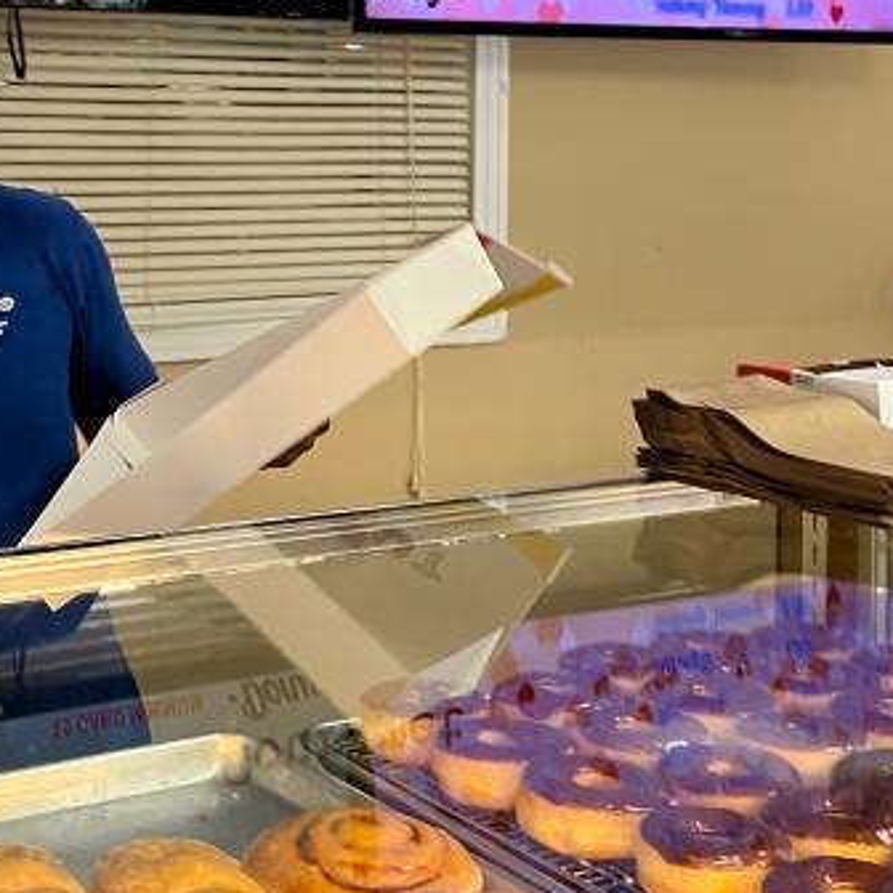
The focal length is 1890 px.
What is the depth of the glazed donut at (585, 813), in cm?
113.5
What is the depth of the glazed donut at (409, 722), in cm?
122.5
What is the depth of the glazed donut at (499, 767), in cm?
118.2
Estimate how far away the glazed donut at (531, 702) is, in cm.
126.7
